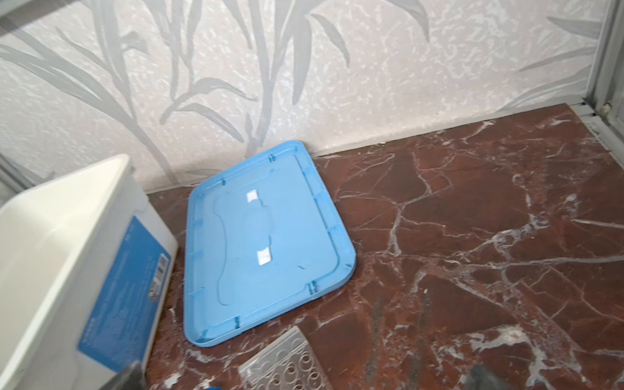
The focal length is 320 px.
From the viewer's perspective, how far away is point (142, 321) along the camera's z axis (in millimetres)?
417

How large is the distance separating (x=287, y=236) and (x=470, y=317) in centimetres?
25.6

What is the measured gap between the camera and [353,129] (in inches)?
24.16

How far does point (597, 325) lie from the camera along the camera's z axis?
0.301 m

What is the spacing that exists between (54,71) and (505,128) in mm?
797

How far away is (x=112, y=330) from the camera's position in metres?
0.366

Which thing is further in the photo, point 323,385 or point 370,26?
point 370,26

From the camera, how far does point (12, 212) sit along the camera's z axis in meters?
0.481

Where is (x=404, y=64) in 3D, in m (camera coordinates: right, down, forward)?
(0.151, -0.200, 0.529)

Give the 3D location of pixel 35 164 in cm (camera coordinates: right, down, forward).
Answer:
(-66.9, -6.9, 74.5)

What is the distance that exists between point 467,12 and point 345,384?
0.493 metres

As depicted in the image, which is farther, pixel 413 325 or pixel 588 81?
pixel 588 81

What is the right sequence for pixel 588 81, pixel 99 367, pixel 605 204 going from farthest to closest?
pixel 588 81
pixel 605 204
pixel 99 367

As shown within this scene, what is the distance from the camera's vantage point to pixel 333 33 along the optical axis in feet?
1.665

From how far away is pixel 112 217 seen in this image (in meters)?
0.405

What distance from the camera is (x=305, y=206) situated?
1.688 feet

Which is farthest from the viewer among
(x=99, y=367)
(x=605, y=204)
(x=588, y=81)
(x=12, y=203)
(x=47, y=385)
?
(x=588, y=81)

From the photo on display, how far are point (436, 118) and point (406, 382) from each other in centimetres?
42.5

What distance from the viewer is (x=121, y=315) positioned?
38.5 cm

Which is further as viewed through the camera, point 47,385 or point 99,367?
point 99,367

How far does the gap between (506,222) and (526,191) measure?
0.054 metres

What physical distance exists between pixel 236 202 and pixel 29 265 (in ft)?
1.083

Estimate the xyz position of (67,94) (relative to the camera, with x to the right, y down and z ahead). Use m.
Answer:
(-0.484, -0.187, 0.613)
